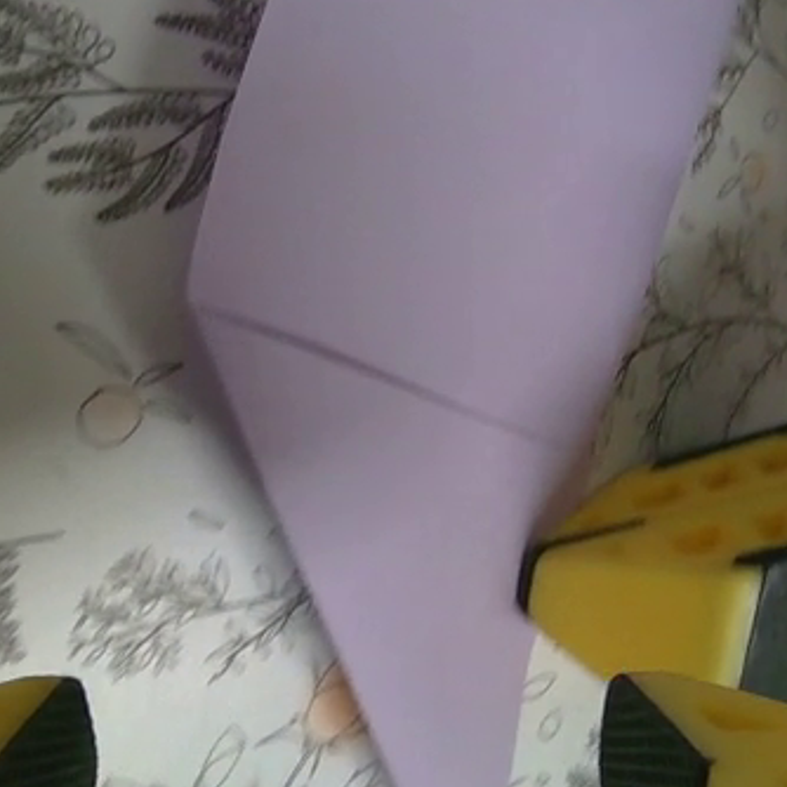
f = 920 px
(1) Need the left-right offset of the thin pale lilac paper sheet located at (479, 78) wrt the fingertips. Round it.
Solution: Right 0.02 meters.
